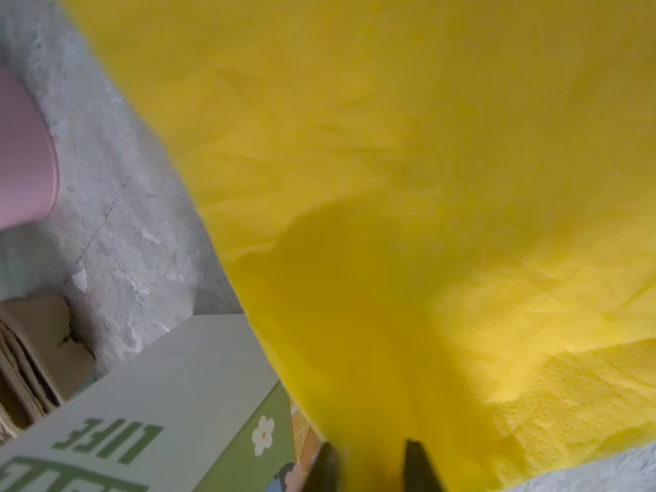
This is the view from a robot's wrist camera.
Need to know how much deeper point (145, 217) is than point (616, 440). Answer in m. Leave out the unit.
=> 0.116
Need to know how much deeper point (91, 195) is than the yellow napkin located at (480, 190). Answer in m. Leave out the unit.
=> 0.133
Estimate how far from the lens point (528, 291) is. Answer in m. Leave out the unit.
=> 0.130
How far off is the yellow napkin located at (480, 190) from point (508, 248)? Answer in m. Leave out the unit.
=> 0.024
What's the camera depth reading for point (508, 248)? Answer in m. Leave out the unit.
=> 0.129
